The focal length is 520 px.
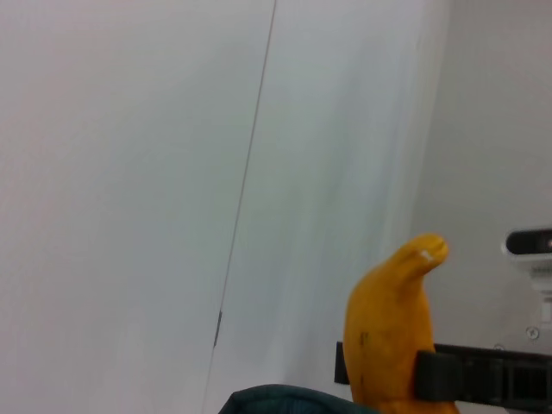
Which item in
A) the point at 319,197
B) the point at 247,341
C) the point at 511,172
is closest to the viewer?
the point at 247,341

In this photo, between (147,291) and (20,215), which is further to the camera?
(147,291)

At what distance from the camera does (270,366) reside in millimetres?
770

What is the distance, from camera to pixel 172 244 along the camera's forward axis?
505mm

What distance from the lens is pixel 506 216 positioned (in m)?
1.458

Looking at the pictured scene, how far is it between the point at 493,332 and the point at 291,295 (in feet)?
2.942

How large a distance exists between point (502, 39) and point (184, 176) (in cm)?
131.5

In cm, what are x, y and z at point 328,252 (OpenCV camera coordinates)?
(10.1, 7.5, 91.3)

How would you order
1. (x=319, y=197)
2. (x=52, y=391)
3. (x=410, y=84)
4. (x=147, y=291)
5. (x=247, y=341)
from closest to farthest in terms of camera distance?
1. (x=52, y=391)
2. (x=147, y=291)
3. (x=247, y=341)
4. (x=319, y=197)
5. (x=410, y=84)

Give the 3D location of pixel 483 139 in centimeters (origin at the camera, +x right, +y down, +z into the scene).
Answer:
(60.1, -19.8, 149.6)

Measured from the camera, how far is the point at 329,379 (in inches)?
41.10

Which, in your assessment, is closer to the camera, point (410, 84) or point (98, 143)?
point (98, 143)

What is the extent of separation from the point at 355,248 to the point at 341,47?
0.415m

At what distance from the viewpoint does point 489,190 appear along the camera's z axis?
4.853ft

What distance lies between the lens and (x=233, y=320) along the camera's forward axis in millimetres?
641

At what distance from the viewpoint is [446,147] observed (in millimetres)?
1533

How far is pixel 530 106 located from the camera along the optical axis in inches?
57.31

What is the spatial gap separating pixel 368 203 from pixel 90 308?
75.5 cm

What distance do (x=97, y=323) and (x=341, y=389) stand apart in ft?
2.623

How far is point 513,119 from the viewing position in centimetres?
146.9

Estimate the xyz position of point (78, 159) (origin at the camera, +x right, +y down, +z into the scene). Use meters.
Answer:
(-0.140, -0.036, 0.386)

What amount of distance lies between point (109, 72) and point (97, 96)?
0.022m

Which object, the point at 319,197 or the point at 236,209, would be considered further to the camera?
the point at 319,197
